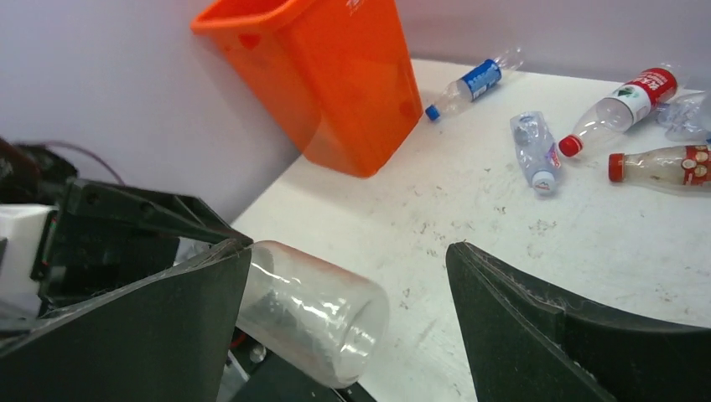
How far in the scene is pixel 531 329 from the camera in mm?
80

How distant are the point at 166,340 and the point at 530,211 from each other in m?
0.589

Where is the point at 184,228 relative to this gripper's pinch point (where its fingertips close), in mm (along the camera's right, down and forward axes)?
(-121, 2, 118)

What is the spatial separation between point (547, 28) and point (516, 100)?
0.141 meters

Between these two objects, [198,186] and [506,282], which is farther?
[198,186]

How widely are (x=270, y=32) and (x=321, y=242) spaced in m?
0.382

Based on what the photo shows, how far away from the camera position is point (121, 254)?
0.873 feet

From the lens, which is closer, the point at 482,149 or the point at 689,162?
the point at 689,162

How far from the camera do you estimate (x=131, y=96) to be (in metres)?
0.669

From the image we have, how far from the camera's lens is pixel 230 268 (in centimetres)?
12.8

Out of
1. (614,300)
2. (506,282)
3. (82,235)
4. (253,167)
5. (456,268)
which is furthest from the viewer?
(253,167)

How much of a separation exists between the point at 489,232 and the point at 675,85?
1.207 feet

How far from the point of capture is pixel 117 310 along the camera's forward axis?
7.4 centimetres

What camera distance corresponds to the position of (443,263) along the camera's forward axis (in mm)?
581

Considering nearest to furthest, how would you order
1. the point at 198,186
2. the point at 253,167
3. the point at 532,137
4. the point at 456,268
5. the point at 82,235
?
the point at 456,268 < the point at 82,235 < the point at 532,137 < the point at 198,186 < the point at 253,167

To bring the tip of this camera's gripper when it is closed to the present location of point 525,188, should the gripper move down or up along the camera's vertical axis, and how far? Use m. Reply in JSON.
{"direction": "up", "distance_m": 0.038}

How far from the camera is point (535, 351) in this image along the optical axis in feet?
0.257

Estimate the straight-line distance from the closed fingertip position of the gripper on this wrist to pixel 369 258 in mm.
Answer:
503

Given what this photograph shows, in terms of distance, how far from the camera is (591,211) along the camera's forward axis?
534 millimetres

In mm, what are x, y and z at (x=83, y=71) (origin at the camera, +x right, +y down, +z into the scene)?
(-459, -220, 612)

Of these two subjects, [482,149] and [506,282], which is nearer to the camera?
[506,282]

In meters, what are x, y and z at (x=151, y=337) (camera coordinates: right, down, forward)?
(-0.044, 0.030, 0.078)

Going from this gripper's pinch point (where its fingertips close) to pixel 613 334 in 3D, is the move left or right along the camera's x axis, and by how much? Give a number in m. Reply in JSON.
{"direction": "right", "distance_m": 0.043}

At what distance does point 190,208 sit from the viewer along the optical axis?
1.007 feet

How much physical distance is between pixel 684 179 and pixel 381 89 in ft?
1.580

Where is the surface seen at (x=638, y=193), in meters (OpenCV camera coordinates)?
(0.415, -0.010, 0.523)

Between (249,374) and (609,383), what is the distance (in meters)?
0.625
